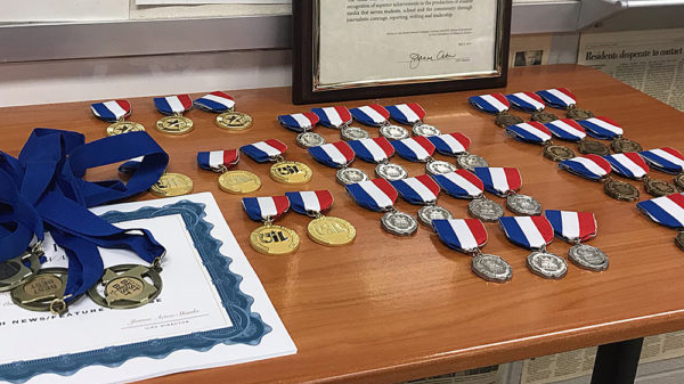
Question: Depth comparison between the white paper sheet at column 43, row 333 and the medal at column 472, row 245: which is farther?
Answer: the medal

